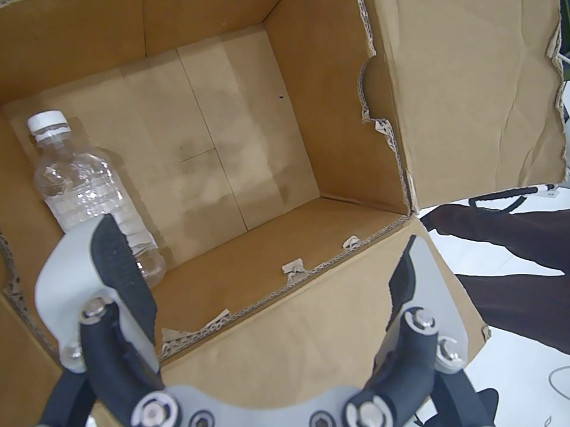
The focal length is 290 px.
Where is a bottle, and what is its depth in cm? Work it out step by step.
Pixel: (77, 183)
Endpoints: (57, 222), (121, 184)
Apparent size = √((121 - 57)² + (222 - 184)²) = 74 px
Physical size ≈ 6.6 cm
Depth = focal length · physical size / apparent size = 290 · 6.6 / 74 = 25.9 cm
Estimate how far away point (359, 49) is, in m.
0.225
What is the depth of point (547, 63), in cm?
19.1
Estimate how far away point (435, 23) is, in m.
0.200
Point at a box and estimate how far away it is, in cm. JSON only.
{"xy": [290, 80], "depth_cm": 33.7}
